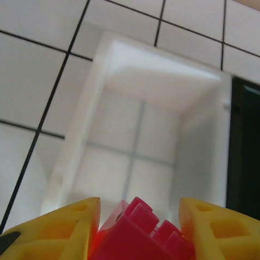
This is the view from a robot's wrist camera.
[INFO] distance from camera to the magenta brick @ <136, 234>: 7.8 centimeters
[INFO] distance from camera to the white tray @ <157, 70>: 19.5 centimeters
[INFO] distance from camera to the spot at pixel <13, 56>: 23.6 centimeters
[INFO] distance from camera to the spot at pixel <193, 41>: 30.2 centimeters
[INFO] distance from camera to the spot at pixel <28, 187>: 19.9 centimeters
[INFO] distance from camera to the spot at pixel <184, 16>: 31.3 centimeters
